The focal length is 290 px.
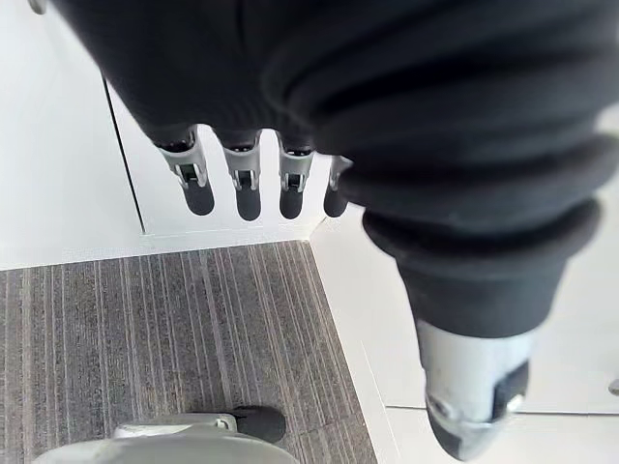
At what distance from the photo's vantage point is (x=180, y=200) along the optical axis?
46.7 centimetres

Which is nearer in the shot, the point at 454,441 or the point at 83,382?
the point at 454,441

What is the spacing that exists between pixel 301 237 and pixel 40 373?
572 millimetres

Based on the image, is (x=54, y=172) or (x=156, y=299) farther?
(x=156, y=299)

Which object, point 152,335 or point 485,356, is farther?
point 152,335

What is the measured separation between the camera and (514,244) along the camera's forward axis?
53mm

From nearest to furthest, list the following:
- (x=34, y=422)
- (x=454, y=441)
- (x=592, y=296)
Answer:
(x=454, y=441) < (x=592, y=296) < (x=34, y=422)

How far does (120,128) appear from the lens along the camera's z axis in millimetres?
300

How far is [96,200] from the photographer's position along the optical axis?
412 millimetres

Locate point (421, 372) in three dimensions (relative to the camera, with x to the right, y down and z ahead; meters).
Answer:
(0.173, 0.221, 0.486)

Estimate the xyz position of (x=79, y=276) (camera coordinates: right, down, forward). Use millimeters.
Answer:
(-468, 75, 581)

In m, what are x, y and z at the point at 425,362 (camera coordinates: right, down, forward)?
(0.031, 0.035, 0.084)

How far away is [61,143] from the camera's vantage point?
0.304 m

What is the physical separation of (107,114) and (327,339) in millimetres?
597

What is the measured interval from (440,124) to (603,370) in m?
0.331

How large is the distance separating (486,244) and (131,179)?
43.7 cm

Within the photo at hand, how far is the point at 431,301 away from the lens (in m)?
0.068

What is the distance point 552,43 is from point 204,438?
0.248 meters

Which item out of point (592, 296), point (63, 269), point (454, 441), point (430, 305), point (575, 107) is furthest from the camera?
point (63, 269)

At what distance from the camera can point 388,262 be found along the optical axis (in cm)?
53.8

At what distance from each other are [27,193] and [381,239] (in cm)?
48.8

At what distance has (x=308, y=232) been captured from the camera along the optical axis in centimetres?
76.7

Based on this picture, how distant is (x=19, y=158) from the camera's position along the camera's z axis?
31.1 centimetres
